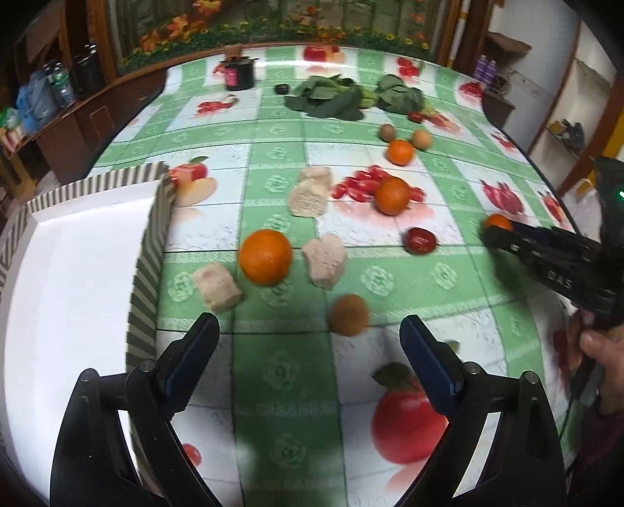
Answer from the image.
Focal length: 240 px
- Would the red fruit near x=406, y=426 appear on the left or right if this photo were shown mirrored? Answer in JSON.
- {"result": "left"}
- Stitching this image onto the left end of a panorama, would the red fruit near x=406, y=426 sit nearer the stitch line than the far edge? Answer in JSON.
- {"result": "yes"}
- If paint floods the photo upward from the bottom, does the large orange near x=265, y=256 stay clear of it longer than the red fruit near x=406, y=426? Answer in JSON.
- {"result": "yes"}
